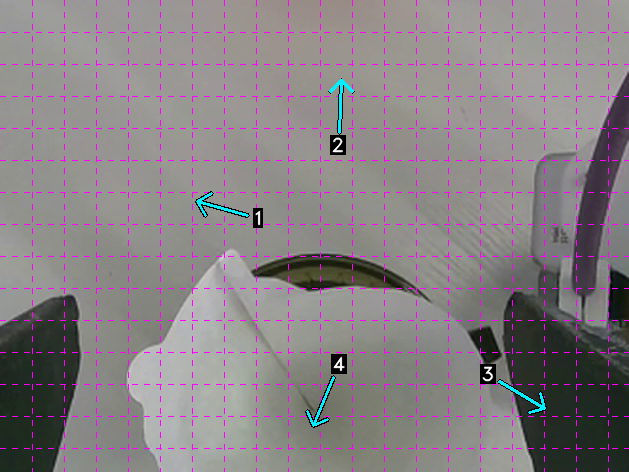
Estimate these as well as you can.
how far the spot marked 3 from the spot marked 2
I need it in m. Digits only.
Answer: 0.405
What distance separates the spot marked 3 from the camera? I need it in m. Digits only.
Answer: 0.127
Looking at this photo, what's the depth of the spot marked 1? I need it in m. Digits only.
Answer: 0.484
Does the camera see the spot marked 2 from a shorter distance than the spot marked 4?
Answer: no
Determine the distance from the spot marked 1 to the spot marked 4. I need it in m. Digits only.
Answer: 0.214
